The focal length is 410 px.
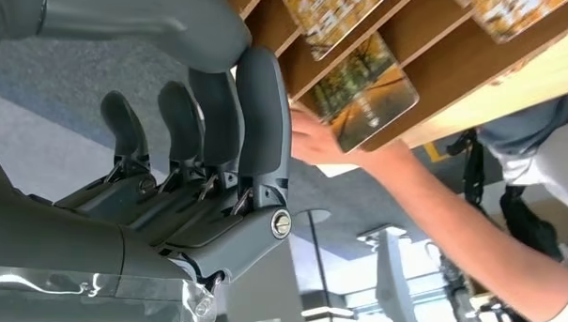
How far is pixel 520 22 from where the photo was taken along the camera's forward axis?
17.3cm

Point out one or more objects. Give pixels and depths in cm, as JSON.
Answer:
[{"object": "card", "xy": [361, 87], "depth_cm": 22.3}]

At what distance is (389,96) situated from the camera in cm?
21.3

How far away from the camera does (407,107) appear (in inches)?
8.17

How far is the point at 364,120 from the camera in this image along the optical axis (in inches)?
8.81

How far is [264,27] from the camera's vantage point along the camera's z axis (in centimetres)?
22.5

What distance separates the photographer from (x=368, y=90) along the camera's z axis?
0.725 feet

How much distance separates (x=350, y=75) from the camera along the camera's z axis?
8.95 inches

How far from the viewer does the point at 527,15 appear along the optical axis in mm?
171
